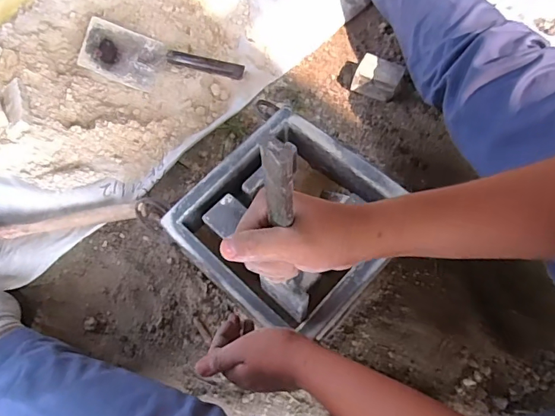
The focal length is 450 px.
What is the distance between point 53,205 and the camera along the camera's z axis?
685 millimetres

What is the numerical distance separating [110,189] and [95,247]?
9.6 centimetres

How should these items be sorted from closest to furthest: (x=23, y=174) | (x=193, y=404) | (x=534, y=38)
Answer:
(x=193, y=404), (x=534, y=38), (x=23, y=174)

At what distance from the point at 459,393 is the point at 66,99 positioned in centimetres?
74.8

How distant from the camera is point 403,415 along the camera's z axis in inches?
13.25

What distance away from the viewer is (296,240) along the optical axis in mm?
335

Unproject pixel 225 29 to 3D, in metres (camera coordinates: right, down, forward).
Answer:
(-0.099, -0.334, 0.844)

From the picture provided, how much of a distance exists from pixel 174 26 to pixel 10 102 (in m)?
0.319

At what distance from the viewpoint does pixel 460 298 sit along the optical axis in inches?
25.63

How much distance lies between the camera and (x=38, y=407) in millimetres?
457

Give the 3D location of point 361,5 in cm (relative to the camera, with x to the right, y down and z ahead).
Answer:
(16.1, -39.0, 88.3)

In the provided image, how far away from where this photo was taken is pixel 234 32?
84.1 centimetres

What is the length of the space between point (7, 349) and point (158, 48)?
21.87 inches

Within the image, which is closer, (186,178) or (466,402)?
(466,402)

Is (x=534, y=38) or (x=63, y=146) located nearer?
(x=534, y=38)

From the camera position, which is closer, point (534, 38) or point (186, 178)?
point (534, 38)

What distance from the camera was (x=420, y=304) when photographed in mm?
647

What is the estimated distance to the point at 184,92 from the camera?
2.570 feet

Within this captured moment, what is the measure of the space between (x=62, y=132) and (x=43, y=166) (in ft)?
0.210

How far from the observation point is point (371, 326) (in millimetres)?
636

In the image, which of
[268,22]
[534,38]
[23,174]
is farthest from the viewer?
[268,22]

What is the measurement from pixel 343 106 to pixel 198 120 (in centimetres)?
25.2

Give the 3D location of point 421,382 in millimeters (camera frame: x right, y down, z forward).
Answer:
(186, 227, 601)
